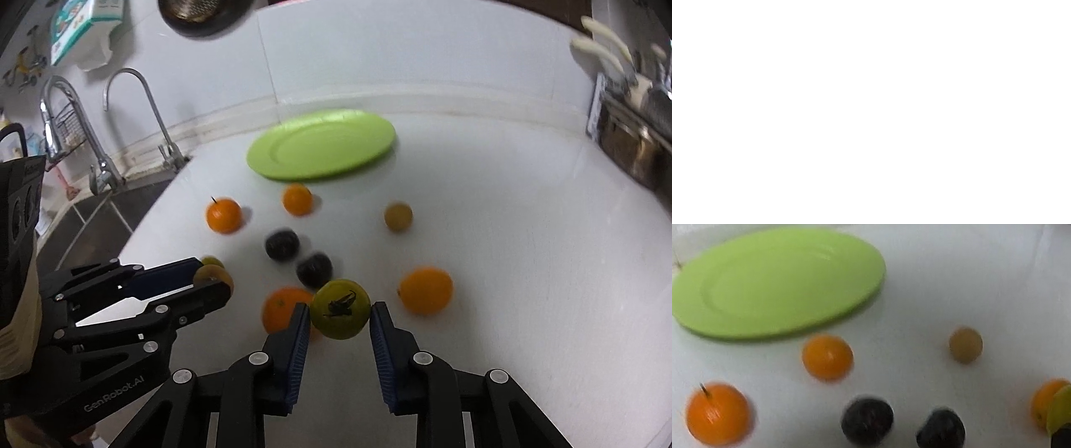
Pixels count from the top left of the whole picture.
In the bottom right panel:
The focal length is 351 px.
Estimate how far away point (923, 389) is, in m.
0.241
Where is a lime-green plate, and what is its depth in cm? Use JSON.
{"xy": [774, 281], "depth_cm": 32.9}
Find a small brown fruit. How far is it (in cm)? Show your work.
Location: (966, 345)
Opposite edges: (952, 332), (978, 358)
Apparent size = √((978 − 952)² + (358 − 332)²) = 37 px
Actual size ≈ 2.7 cm
Depth = focal length × actual size / apparent size = 351 × 2.7 / 37 = 25.6 cm
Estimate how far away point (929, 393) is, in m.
0.238
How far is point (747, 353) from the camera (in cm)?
25.9
